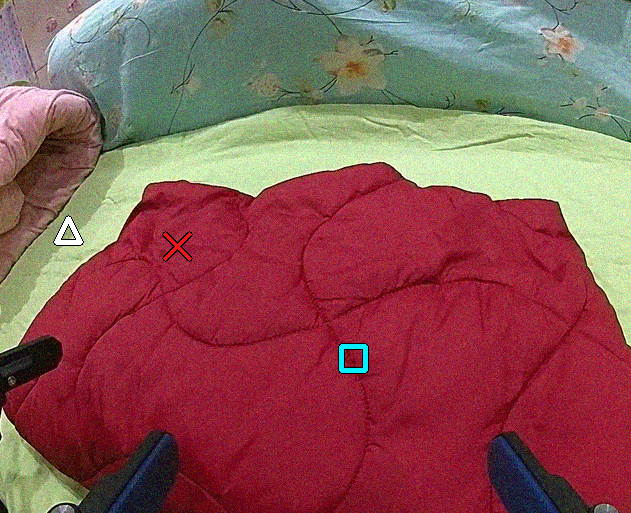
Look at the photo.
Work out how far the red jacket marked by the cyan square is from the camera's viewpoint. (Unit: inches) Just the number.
7.1
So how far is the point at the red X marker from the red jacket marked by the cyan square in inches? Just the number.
7.2
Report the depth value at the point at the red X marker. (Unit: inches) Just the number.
11.6
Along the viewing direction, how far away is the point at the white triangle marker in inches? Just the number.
23.3
